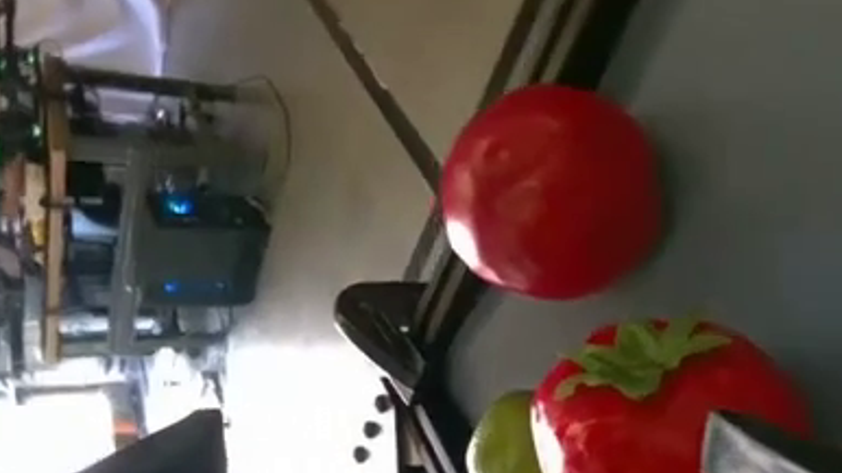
In this image, is the small red round fruit @ (552, 190) narrower than 0.03 metres? Format: JSON

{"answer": false}

How do the green lime and the small red round fruit @ (552, 190) compare, which is closer to the camera? Format: JSON

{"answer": "small red round fruit"}

